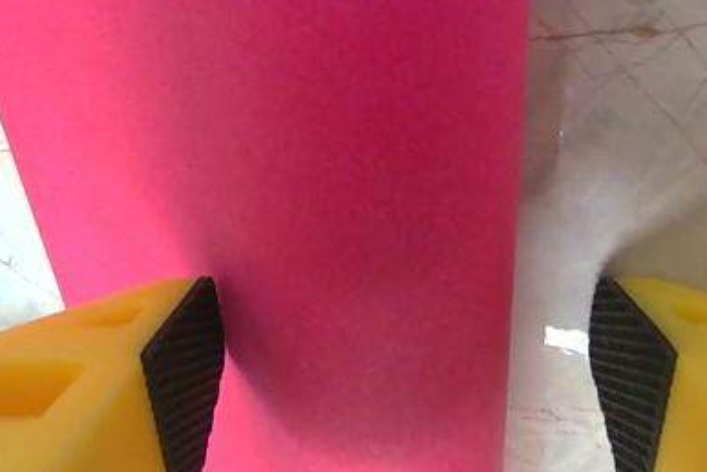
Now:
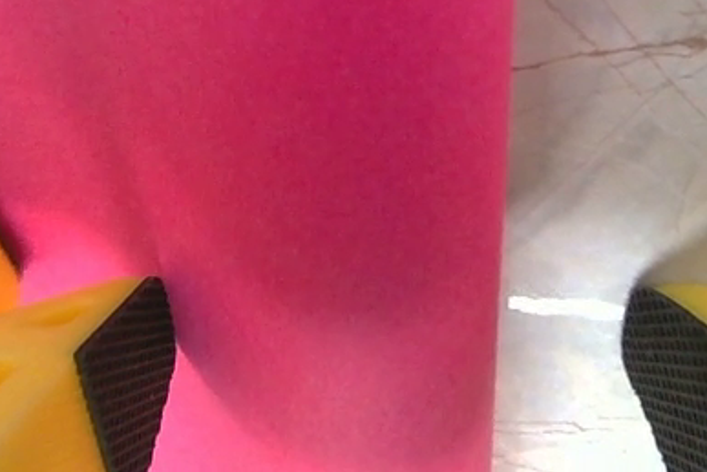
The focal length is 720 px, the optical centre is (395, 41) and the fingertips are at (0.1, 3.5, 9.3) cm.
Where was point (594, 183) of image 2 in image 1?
[558, 166]
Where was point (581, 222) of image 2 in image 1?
[548, 205]
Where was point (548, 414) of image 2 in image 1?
[525, 399]
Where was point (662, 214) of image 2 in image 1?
[622, 201]
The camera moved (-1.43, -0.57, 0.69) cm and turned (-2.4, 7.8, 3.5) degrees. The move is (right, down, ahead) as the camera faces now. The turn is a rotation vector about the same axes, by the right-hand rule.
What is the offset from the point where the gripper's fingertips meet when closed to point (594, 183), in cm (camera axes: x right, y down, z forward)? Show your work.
In image 1: (558, 166)
Lens distortion: small
Without the rotation = (558, 166) rotated by (2.4, -7.8, -3.5) degrees = (463, 126)
Shift in x = 463 − 594 = -131 px
Pixels from centre = 463 − 395 = 68 px
Depth = (focal length × move right − pixels from centre × move ahead) / shift = (720 × (-1.43) − 68 × 0.69) / (-131) = (-1029.6 − 46.92) / (-131) = -1076.52 / (-131) = 8.2 cm
Right of the camera = (x − centre x) × depth / focal length = (594 − 395) × 8.2 / 720 = 2.3 cm
Down from the camera = (y − centre y) × depth / focal length = (183 − 41) × 8.2 / 720 = 1.6 cm
Offset = (right, down, depth) − fingertips = (2.3, 1.6, 8.2) − (0.1, 3.5, 9.3) = (2.2, -1.9, -1.1) cm
Between the fingers? no
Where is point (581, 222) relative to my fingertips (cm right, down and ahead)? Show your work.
In image 1: (548, 205)
Lens distortion: small
Without the rotation = (548, 205) rotated by (2.4, -7.8, -3.5) degrees = (456, 164)
Shift in x = 456 − 581 = -125 px
Pixels from centre = 456 − 395 = 61 px
Depth = (focal length × move right − pixels from centre × move ahead) / shift = (720 × (-1.43) − 61 × 0.69) / (-125) = (-1029.6 − 42.09) / (-125) = -1071.69 / (-125) = 8.6 cm
Right of the camera = (x − centre x) × depth / focal length = (581 − 395) × 8.6 / 720 = 2.2 cm
Down from the camera = (y − centre y) × depth / focal length = (222 − 41) × 8.6 / 720 = 2.2 cm
Offset = (right, down, depth) − fingertips = (2.2, 2.2, 8.6) − (0.1, 3.5, 9.3) = (2.1, -1.3, -0.7) cm
Between the fingers? maybe
